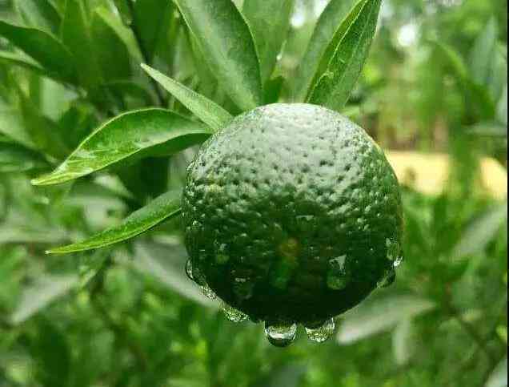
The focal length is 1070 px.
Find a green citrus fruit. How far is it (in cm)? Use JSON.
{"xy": [291, 215], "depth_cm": 25.5}
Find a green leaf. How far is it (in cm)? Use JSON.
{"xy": [128, 142], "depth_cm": 26.6}
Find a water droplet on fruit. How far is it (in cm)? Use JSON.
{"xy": [338, 273], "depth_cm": 25.8}
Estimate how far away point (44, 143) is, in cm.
37.9
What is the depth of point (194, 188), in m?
0.269
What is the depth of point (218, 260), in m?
0.262
